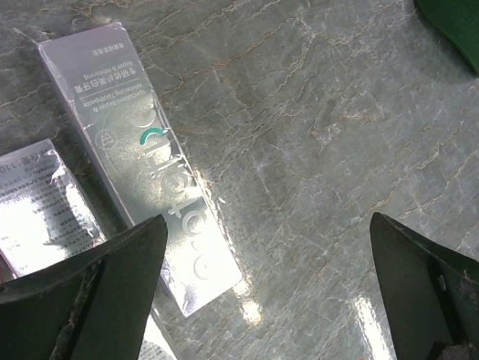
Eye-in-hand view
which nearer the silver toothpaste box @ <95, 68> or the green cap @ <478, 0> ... silver toothpaste box
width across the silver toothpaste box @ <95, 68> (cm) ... 4.4
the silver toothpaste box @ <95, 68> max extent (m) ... 0.167
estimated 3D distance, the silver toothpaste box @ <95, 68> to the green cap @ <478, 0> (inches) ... 13.7
